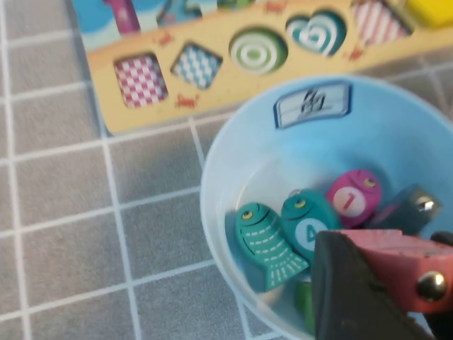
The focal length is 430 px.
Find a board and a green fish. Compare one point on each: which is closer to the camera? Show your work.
Board: at (167, 59), depth ≈ 25.0 cm
Green fish: at (263, 244), depth ≈ 19.6 cm
Compare the depths: 19.6 < 25.0
Closer to the camera: green fish
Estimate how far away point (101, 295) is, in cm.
20.0
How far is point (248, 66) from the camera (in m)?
0.253
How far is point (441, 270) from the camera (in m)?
0.095
